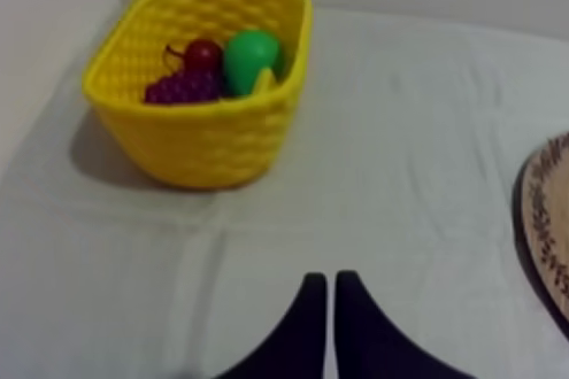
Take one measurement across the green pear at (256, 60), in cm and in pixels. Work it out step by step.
Physical size: about 5.9 cm
Opposite edges: (223, 66), (281, 56)
Size in pixels = sqrt((281 - 223)^2 + (66 - 56)^2) = 59 px
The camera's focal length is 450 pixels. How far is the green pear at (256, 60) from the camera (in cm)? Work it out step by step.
Depth = focal length * physical size / size in pixels = 450 * 5.9 / 59 = 45.0 cm
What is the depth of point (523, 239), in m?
0.363
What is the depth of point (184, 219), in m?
0.378
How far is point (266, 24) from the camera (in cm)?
45.2
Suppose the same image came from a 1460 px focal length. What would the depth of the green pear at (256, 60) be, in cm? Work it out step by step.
Depth = focal length * physical size / size in pixels = 1460 * 5.9 / 59 = 146.0 cm
